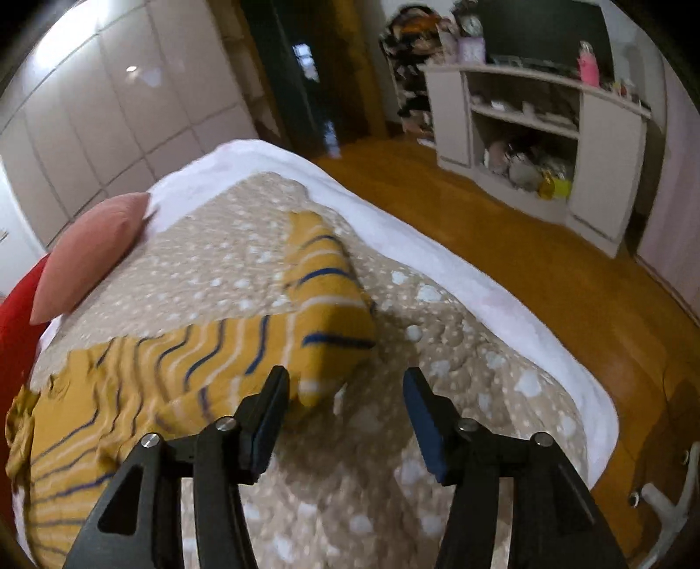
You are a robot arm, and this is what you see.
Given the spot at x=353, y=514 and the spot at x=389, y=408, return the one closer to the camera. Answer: the spot at x=353, y=514
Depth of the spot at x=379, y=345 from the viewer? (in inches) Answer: about 6 inches
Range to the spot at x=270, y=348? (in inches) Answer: about 7 inches
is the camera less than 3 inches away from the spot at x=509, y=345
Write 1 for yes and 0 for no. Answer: 0
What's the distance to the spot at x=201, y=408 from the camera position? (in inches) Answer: about 5 inches
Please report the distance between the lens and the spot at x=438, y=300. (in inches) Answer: about 7 inches
